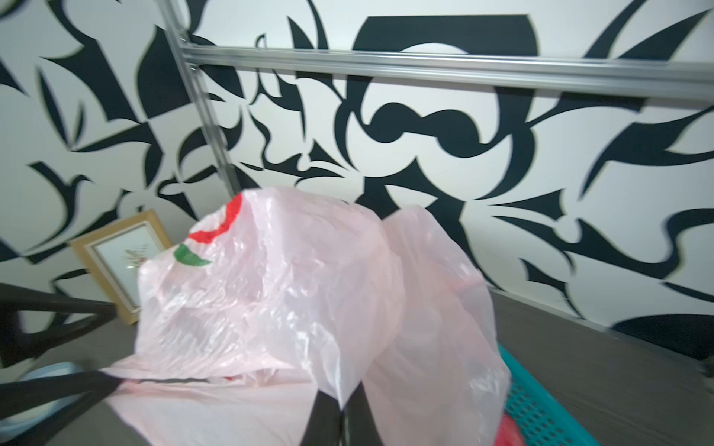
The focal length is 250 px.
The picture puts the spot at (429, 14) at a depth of 37.0 centimeters.
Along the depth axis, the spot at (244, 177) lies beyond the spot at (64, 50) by 36.7 centimeters.
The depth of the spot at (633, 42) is 29.3 centimeters.
